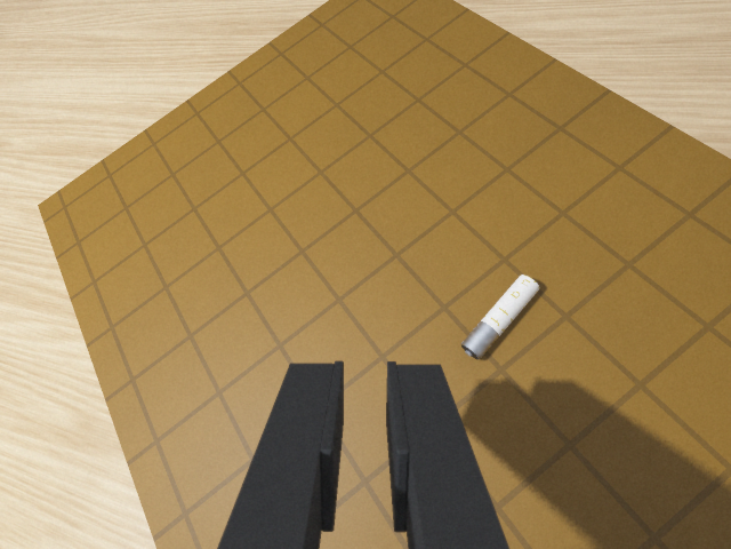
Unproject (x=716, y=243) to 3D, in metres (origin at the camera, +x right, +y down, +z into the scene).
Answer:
(0.158, -0.014, 0.185)

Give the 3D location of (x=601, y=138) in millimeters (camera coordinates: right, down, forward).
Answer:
(126, -72, 219)

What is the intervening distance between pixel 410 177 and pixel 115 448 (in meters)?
0.21

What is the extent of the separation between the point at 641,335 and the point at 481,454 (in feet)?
0.28

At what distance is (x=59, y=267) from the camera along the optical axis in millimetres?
272

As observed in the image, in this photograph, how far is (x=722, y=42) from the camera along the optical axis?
22.7cm

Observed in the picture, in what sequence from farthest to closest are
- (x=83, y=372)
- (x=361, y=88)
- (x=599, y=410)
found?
(x=361, y=88) > (x=83, y=372) > (x=599, y=410)

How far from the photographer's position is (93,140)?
0.32m

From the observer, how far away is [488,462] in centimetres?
17.1

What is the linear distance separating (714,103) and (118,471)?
359 millimetres

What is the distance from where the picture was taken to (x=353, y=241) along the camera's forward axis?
229 mm

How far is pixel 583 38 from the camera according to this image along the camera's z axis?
25.1 centimetres

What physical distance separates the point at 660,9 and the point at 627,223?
15.1 cm

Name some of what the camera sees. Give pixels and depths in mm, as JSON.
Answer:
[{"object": "battery", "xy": [499, 317], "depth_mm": 183}]

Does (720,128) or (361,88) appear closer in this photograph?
(720,128)

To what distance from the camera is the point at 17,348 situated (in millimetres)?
253

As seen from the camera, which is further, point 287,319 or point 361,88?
point 361,88

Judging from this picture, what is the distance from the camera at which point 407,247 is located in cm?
22.0
